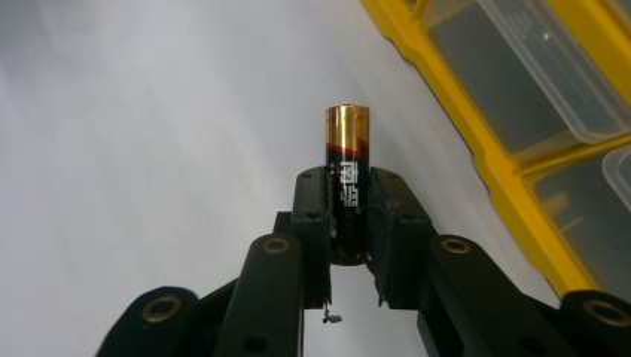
**Question:** Say which is more distant from the camera: the point at [521, 265] or the point at [313, 289].
a) the point at [313, 289]
b) the point at [521, 265]
**Answer:** b

**Question:** Measure how far the point at [625, 139] and the black-and-gold cylindrical battery located at [346, 185] are from each other.
a) 2.6in
b) 4.8in
**Answer:** b

**Question:** How much distance separates the camera from the black-and-gold cylindrical battery located at [346, 185]?
a) 7.5in
b) 5.2in
c) 3.6in
d) 2.5in
**Answer:** c

